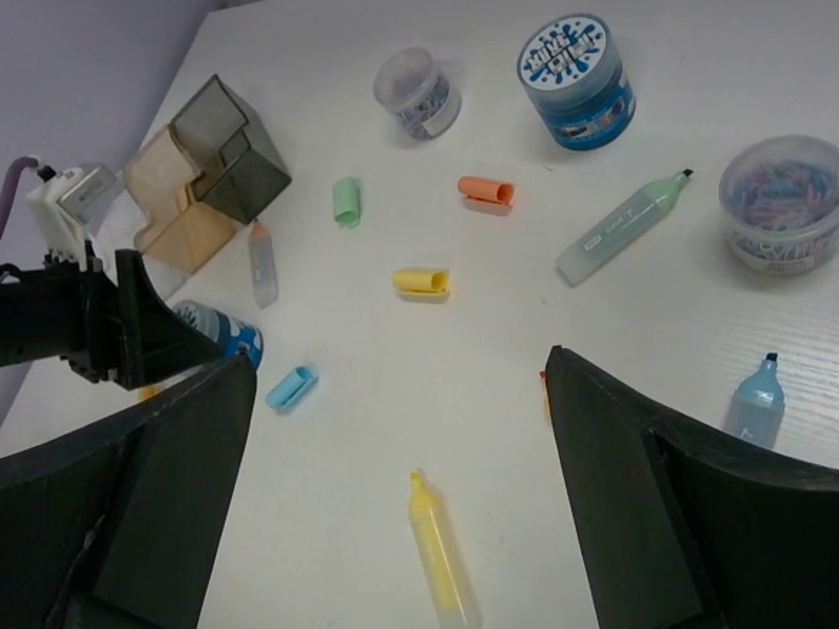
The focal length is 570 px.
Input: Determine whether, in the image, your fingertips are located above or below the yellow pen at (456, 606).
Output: above
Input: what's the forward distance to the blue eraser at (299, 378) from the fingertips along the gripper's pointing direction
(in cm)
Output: 15.9 cm
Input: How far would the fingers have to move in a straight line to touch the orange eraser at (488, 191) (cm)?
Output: 29.5 cm
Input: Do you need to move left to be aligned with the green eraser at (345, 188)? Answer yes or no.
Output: yes
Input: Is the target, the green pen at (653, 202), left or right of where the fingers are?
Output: right
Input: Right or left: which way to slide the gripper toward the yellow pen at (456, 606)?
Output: right
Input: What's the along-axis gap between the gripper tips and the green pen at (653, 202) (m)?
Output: 0.191 m
